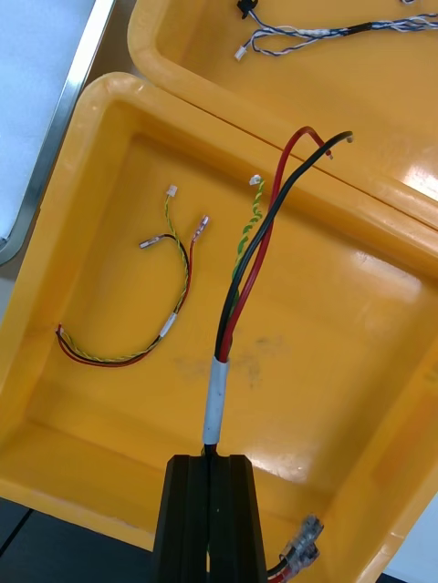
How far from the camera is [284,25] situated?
0.254 m

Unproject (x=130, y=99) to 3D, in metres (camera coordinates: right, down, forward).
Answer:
(-0.047, -0.110, 0.205)

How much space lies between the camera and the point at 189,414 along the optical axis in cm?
32.5

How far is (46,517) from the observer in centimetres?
39.2

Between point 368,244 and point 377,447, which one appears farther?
point 377,447

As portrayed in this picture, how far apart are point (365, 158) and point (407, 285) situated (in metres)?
0.112

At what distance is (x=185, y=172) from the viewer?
277 mm

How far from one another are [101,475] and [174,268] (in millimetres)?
187

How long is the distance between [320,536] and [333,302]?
0.235 meters

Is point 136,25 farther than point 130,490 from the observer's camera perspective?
No

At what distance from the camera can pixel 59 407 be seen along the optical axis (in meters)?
0.320

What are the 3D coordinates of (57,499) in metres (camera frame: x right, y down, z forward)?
(-0.116, 0.158, 0.269)

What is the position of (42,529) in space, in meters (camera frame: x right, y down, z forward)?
(-0.186, 0.263, 0.392)

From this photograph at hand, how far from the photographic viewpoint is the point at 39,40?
0.820 feet

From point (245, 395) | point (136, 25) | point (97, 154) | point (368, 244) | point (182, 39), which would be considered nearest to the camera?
point (136, 25)

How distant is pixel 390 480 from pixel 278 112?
0.312 m

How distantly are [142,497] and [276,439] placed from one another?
0.128 metres

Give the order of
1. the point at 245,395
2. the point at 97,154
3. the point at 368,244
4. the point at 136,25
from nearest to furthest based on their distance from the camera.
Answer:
the point at 136,25 → the point at 97,154 → the point at 368,244 → the point at 245,395

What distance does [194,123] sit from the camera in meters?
0.209

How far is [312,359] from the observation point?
315mm

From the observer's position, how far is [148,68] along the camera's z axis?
7.96 inches

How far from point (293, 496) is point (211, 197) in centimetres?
29.4

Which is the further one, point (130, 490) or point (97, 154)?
point (130, 490)
